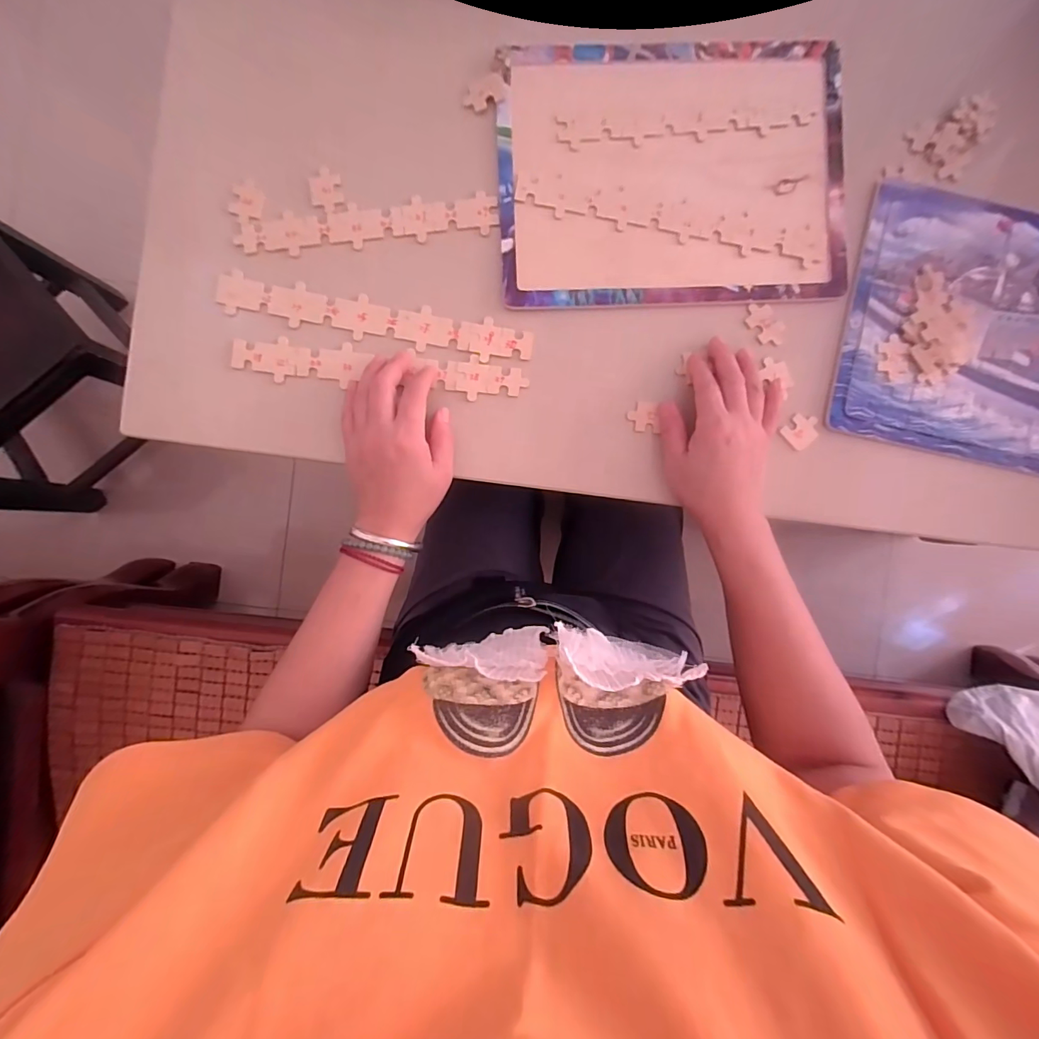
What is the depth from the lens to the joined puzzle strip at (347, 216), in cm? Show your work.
Edges: (232, 218), (495, 196)
Actual size across the line of sight ≈ 22.5 cm
Size in the image = √((495 − 232)² + (218 − 196)²) = 264 px
Focal length ≈ 450 px
Distance = focal length × actual size ÷ size in the image = 450 × 22.5 ÷ 264 = 38.4 cm
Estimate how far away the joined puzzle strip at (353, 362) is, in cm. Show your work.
Edges: (231, 355), (528, 383)
Actual size across the line of sight ≈ 25.7 cm
Size in the image = √((528 − 231)² + (383 − 355)²) = 298 px
Distance = focal length × actual size ÷ size in the image = 450 × 25.7 ÷ 298 = 38.8 cm
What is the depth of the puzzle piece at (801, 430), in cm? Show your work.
Edges: (788, 444), (815, 417)
Actual size across the line of sight ≈ 3.3 cm
Size in the image = √((815 − 788)² + (444 − 417)²) = 38 px
Distance = focal length × actual size ÷ size in the image = 450 × 3.3 ÷ 38 = 39.1 cm
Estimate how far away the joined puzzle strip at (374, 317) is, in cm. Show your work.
Edges: (216, 291), (532, 349)
Actual size across the line of sight ≈ 27.6 cm
Size in the image = √((532 − 216)² + (349 − 291)²) = 321 px
Distance = focal length × actual size ÷ size in the image = 450 × 27.6 ÷ 321 = 38.7 cm
